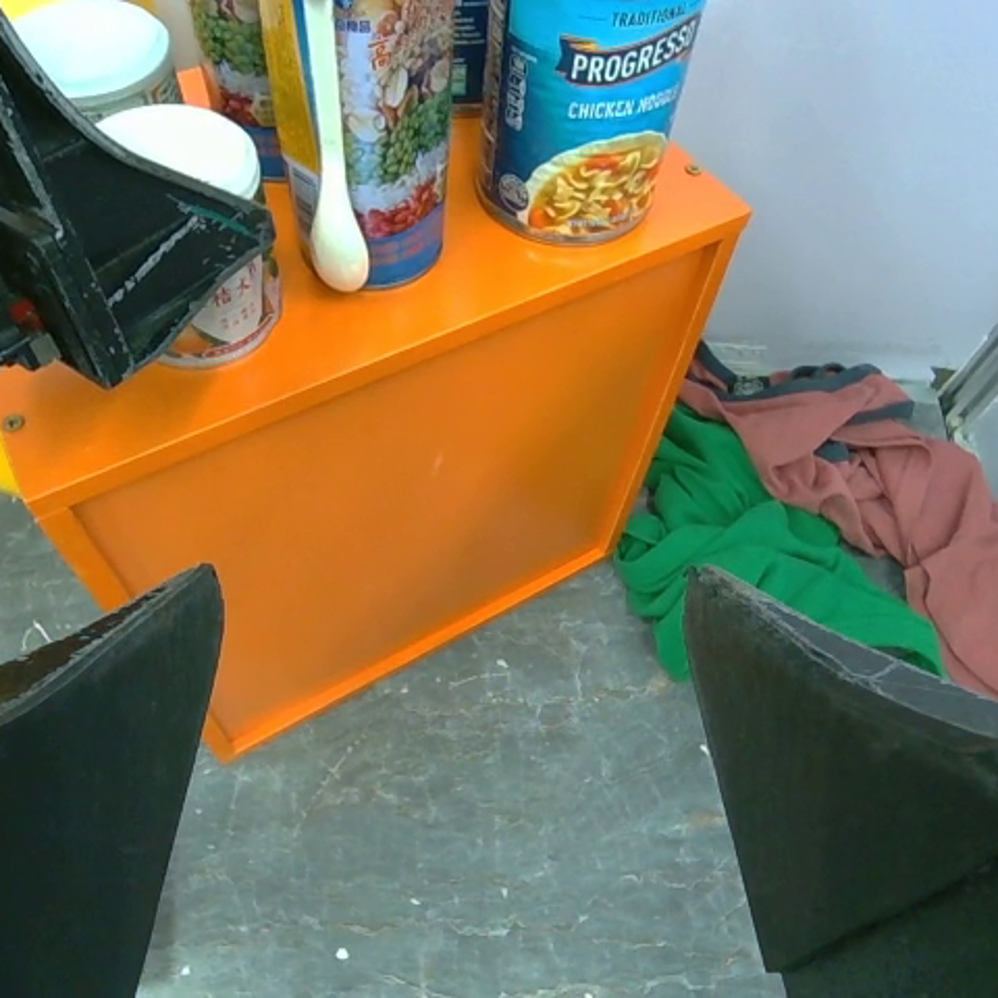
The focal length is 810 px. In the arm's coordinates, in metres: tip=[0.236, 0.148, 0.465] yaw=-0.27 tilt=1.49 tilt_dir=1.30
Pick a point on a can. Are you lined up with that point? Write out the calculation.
Can: at (587, 73)
Spot straight below the gripper: (442, 924)
Gap right in the image ≈ 0.051 m
Gap up in the image ≈ 0.232 m
Image right, in the arm's axes = (cos(yaw), sin(yaw)) = (cos(-0.27), sin(-0.27)) = (0.964, -0.267)
Image up, in the arm's axes = (-sin(yaw), cos(yaw)) = (0.267, 0.964)
Move = gap right × image right + gap up × image up = 0.051 × (0.964, -0.267) + 0.232 × (0.267, 0.964) = (0.111, 0.210) m
Target = tip + move = (0.236, 0.148) + (0.111, 0.210) = (0.347, 0.358) m
Distance to move = √(0.111² + 0.210²) = 0.238 m
Lined up (within 0.02 m)? 0.238 ≥ 0.02, so no
